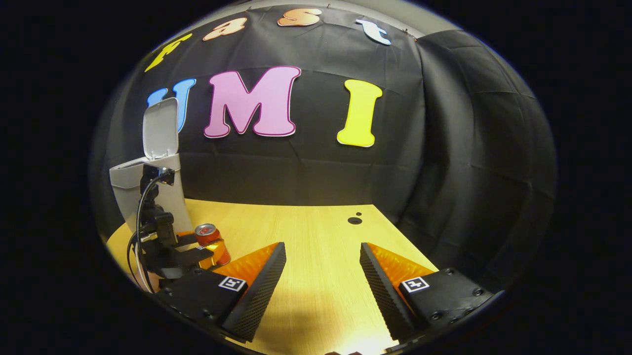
Which has the larger depth value, the spot at column 338, row 244 or the spot at column 446, row 151?
the spot at column 446, row 151
Now find how far the spot at column 273, row 207 is from the spot at column 314, row 111. Use centimeters. Round it.
about 46 centimetres
Answer this for the image: the spot at column 389, row 178 closer to the camera than the spot at column 356, row 268? True or false?
false
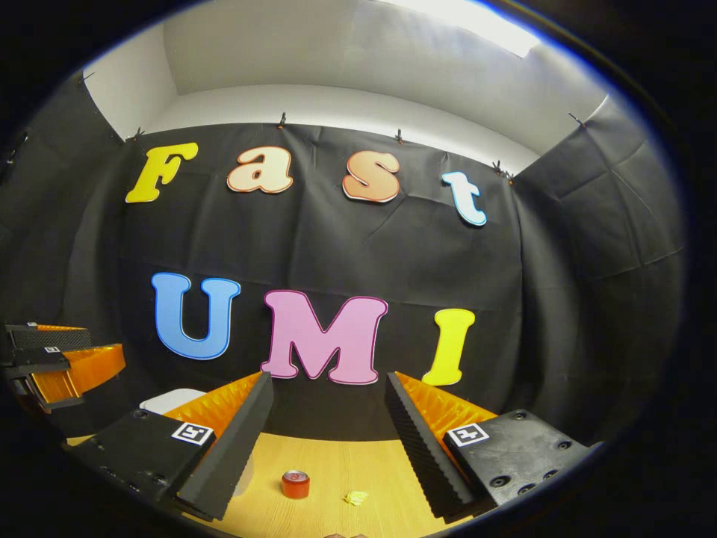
Which has the larger depth value, the spot at column 273, row 325 or the spot at column 471, row 273?
the spot at column 471, row 273
Now find how far the spot at column 330, row 230 is from the spot at column 471, row 273. Use centimeters. Round it.
about 50 centimetres
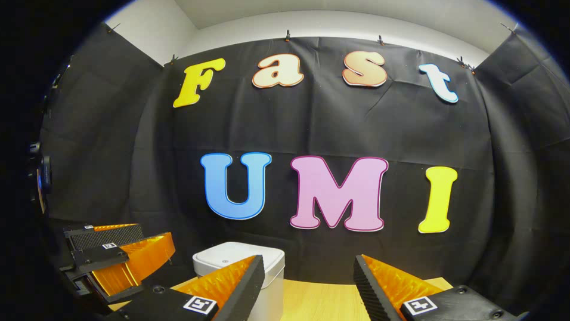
Which has the larger depth value, the spot at column 244, row 240 or the bin at column 269, row 293?
the spot at column 244, row 240
Now find how far the bin at column 269, row 293 is from the spot at column 244, row 240. Use centimeters. Round it.
about 42 centimetres
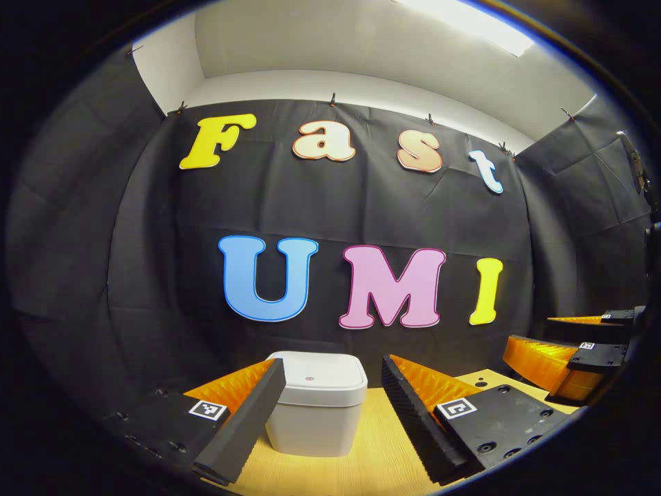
Which has the larger depth value, the spot at column 475, row 218 or the spot at column 311, row 418?
the spot at column 475, row 218
Now find how far the spot at column 311, row 418 is from the spot at column 365, row 321. Use centimeters. Round it.
about 45 centimetres
